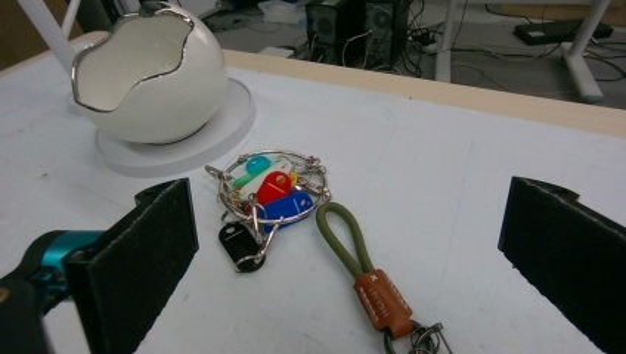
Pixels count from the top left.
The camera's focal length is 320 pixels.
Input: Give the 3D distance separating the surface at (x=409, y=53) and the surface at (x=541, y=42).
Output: ~27.5 inches
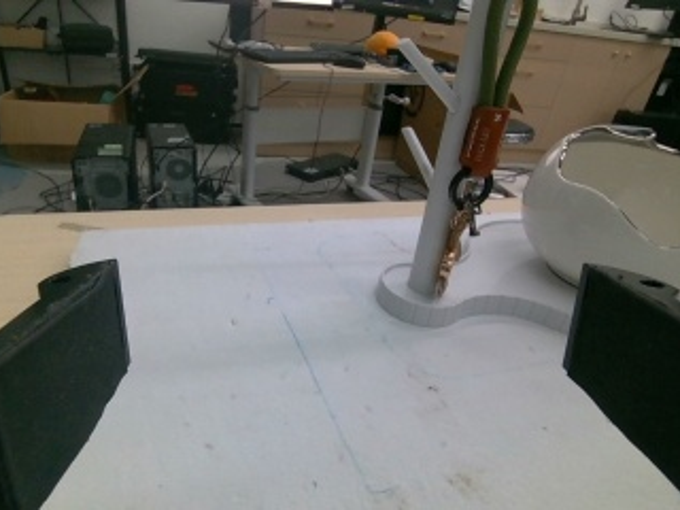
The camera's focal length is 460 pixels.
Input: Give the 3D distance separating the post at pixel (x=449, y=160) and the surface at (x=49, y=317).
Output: ~9.5 inches
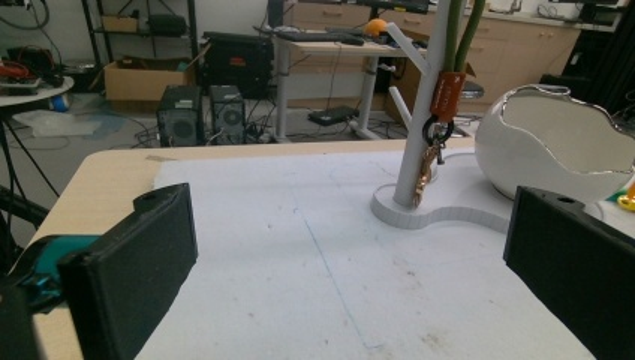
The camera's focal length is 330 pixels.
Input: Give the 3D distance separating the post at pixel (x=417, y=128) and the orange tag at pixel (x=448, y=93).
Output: ~1.5 inches
